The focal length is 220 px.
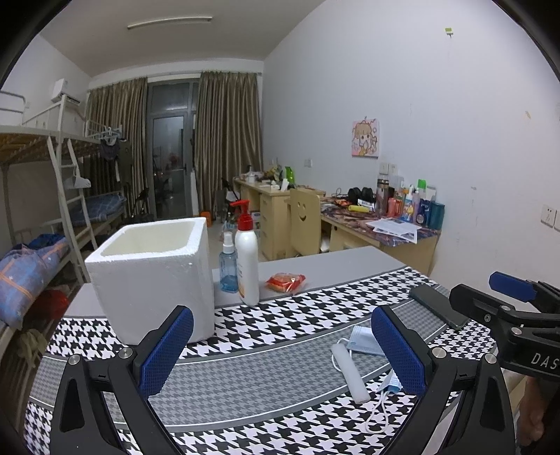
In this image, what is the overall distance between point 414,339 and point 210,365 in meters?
0.28

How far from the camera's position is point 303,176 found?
2.44m

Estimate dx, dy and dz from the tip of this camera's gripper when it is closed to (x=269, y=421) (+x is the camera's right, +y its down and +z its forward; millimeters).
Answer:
(-14, 174, 59)

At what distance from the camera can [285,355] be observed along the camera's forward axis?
295mm

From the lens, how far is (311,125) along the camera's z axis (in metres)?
2.10

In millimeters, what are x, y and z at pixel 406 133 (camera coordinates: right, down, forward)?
(800, -706, 1087)

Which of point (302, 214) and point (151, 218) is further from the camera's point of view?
point (151, 218)

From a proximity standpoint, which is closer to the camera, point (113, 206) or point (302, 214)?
point (302, 214)

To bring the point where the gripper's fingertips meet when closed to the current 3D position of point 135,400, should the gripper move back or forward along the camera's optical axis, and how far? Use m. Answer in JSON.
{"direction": "back", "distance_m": 0.090}

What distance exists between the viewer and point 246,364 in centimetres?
27.3

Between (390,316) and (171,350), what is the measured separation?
10.3 centimetres

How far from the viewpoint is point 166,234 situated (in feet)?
1.21

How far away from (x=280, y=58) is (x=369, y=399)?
3806 millimetres

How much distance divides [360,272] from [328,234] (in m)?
0.71

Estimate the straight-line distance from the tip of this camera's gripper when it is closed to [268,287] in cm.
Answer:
34.2

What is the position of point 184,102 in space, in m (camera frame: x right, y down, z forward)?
(-1.736, -2.526, 2.962)

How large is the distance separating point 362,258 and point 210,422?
1.889ft

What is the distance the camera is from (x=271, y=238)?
2.04m

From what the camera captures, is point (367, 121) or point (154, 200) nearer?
point (367, 121)

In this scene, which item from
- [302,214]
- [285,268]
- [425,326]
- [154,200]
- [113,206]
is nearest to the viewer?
[425,326]

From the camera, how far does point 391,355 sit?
8.1 cm

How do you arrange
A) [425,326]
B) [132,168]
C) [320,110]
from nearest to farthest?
[425,326] < [320,110] < [132,168]

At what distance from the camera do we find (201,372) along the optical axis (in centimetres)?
25.0

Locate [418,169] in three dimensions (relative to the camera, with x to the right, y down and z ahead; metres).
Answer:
(0.839, -0.451, 1.071)

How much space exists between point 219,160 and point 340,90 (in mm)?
2493

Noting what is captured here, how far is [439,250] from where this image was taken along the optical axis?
1019mm

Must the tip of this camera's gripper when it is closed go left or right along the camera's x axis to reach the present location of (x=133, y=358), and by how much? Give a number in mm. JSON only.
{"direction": "left", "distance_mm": 56}
